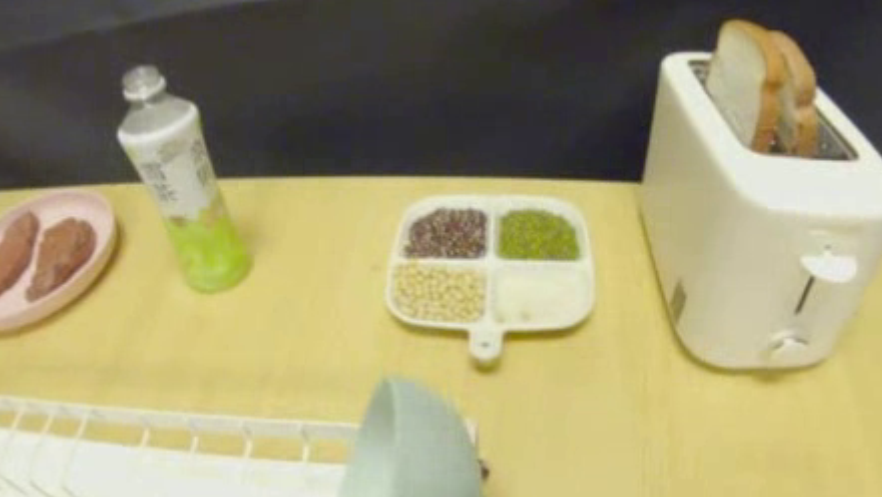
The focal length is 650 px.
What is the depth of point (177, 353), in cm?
47.0
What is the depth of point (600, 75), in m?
0.58
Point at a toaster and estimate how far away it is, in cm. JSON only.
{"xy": [770, 229], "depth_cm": 31.8}
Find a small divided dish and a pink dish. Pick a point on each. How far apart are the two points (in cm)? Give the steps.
Small divided dish: at (494, 255), depth ≈ 51.1 cm
Pink dish: at (5, 315), depth ≈ 49.3 cm
Difference across the image ≈ 42.7 cm
Depth difference = 51.1 - 49.3 = 1.8 cm
Straight-line distance = √(difference across the image² + depth difference²) = √(42.7² + 1.8²) = 42.7 cm
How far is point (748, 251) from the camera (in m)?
0.34
